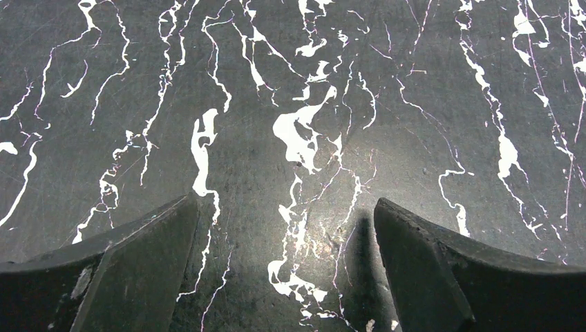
Input: Could you figure out which of point 123,254 and point 53,151 is farther away?
Output: point 53,151
Input: Less than 30 centimetres from the camera: is that where point 205,203 is?
Output: yes
Input: how far apart point 123,254 and point 53,151
No need to be exact.
Output: 12 centimetres
Input: Work out how far point 74,95 is from the camera's viewpoint. No need to be exact.
Output: 17 centimetres
